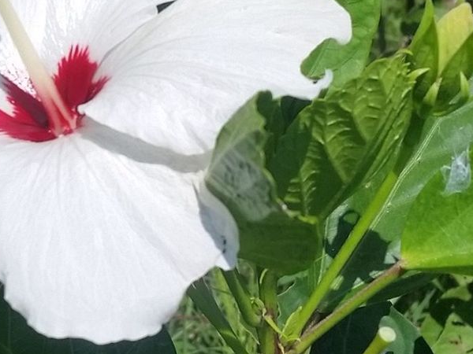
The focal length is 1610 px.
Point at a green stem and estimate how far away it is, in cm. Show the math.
Pixel: (342, 255)
Edges: (289, 338), (394, 174)
Apparent size = sqrt((394 - 289)**2 + (338 - 174)**2) = 195 px
Actual size ~ 4.2 cm
Distance from the camera = focal length * actual size / apparent size = 1610 * 4.2 / 195 = 34.7 cm
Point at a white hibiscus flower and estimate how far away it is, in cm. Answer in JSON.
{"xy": [59, 104], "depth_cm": 37.2}
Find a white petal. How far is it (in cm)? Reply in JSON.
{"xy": [217, 56], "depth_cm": 33.2}
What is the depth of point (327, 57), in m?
0.37
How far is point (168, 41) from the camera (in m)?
0.35
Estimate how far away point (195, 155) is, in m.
0.33
